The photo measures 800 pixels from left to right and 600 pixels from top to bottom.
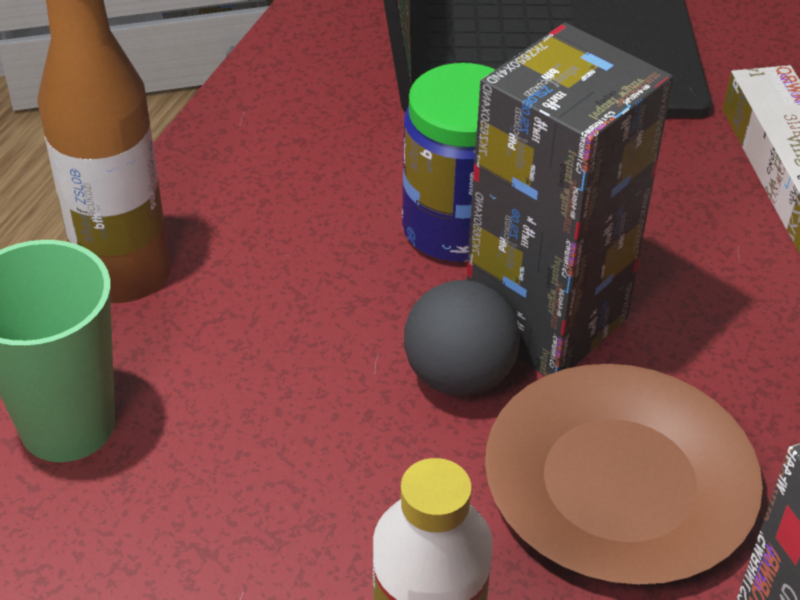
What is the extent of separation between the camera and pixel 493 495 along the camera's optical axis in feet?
2.416

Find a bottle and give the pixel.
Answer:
(432, 539)

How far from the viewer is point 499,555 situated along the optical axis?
2.386 ft

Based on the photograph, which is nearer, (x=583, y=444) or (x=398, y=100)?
(x=583, y=444)

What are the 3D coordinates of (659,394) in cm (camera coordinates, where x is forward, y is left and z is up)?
(79.2, -14.9, -5.4)

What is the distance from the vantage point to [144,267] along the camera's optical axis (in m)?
0.842

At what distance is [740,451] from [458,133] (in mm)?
242

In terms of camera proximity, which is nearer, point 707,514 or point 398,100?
point 707,514

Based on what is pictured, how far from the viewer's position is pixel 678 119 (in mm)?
992

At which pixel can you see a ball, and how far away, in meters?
(461, 338), 0.758 meters

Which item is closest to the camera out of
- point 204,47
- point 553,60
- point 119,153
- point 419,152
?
point 553,60

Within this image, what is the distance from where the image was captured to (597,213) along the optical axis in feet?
2.407

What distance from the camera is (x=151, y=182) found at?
811 mm

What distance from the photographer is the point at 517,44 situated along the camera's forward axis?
1.032 m

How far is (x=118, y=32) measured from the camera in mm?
2218

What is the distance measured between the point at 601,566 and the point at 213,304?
0.296 m

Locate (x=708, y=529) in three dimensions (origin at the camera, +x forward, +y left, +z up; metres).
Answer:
(0.728, -0.163, -0.121)

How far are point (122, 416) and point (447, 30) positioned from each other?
1.374ft

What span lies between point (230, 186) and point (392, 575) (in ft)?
1.308
